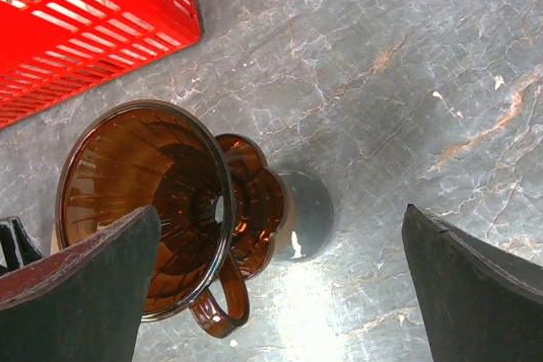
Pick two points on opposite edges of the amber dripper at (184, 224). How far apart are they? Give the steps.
Real span ≈ 12.4 cm
Edges: (65, 165), (265, 265)
Span in the image = √((265 − 65)² + (265 − 165)²) = 224 px
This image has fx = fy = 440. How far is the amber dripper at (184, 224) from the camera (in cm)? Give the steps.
Distance from the camera = focal length × real span ÷ span in the image = 440 × 12.4 ÷ 224 = 24.4 cm
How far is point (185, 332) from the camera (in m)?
0.429
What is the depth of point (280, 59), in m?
0.422
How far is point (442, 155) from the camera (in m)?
0.358
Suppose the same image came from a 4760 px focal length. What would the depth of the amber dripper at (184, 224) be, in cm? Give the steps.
Distance from the camera = focal length × real span ÷ span in the image = 4760 × 12.4 ÷ 224 = 263.5 cm
